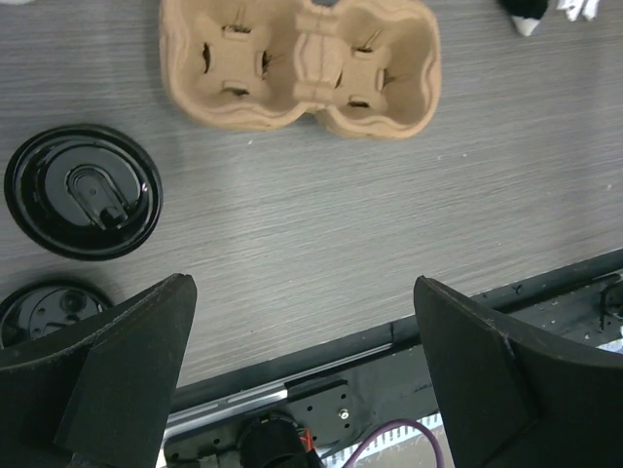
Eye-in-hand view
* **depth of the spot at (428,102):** 0.31 m
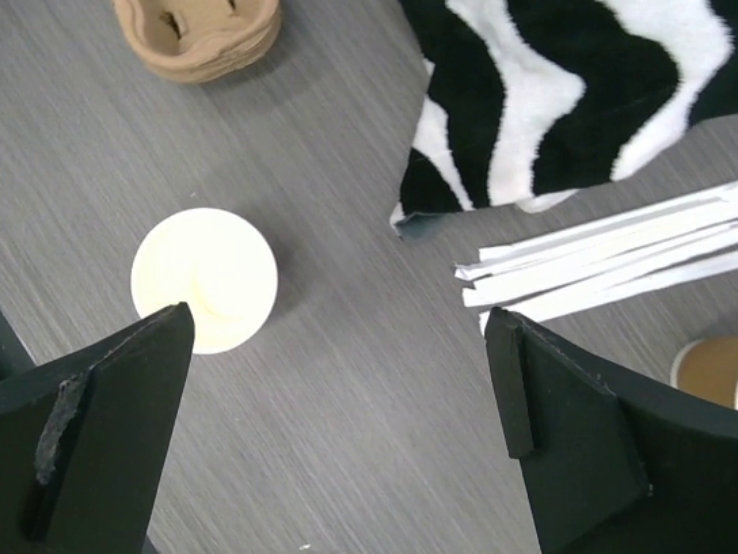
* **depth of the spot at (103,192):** 0.40 m
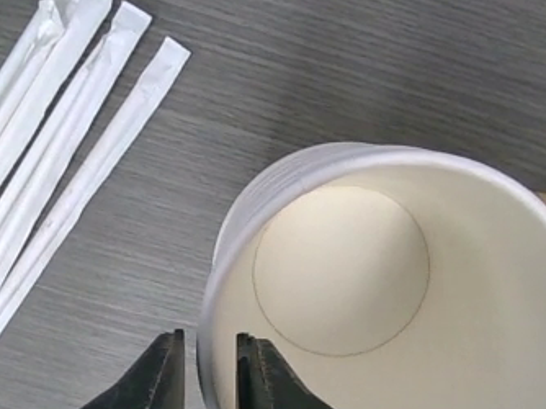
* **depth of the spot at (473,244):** 0.18 m
